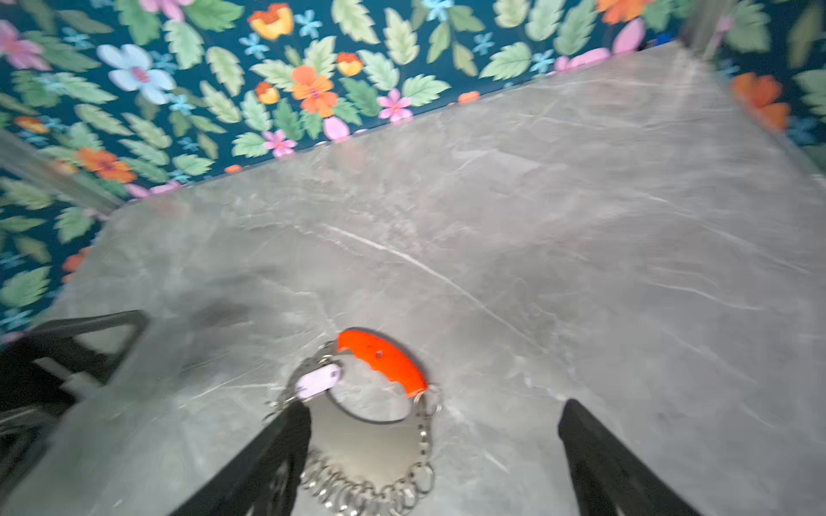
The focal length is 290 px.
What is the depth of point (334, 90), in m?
0.494
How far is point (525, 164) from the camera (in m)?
0.381
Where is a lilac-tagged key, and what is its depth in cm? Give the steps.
Location: (319, 380)
Opposite edges: (296, 391), (341, 370)
Apparent span = √((341 - 296)² + (391 - 370)²) = 50 px
Physical span ≈ 5.4 cm
Distance from the camera = focal length · physical span / apparent span = 290 · 5.4 / 50 = 31.3 cm
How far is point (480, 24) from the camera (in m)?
0.424
